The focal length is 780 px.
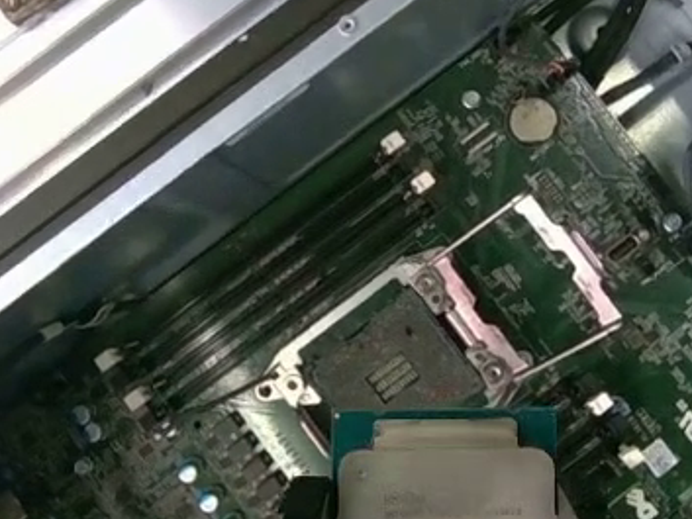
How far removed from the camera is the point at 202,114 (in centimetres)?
18.9

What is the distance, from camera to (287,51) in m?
0.187

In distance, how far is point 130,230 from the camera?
0.845ft

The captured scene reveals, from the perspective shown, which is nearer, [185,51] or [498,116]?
[498,116]

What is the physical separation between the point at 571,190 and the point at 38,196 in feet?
0.717

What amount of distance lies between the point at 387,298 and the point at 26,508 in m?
0.167

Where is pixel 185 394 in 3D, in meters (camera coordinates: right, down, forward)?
(-0.067, 0.057, 0.339)

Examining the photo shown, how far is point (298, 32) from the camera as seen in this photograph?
0.187m

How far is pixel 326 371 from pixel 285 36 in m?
0.178

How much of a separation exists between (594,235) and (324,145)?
121 mm

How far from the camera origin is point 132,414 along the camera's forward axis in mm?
343

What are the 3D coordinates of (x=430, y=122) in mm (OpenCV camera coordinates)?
(37, -60, 333)

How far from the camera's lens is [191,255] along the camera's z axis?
0.338 metres

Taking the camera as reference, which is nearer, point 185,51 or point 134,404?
point 134,404

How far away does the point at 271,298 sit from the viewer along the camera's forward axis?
335 mm

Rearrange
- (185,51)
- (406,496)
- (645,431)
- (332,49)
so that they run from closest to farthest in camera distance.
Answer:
(406,496), (332,49), (645,431), (185,51)

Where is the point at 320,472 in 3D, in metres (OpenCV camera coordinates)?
(-0.010, 0.089, 0.333)

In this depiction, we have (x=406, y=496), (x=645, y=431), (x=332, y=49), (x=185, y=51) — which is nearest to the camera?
(x=406, y=496)

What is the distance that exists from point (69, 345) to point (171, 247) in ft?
0.198

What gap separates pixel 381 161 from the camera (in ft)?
1.074

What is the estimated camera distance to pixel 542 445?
0.162 metres

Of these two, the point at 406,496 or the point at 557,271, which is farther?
the point at 557,271

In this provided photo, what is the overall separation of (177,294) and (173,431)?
0.058 m
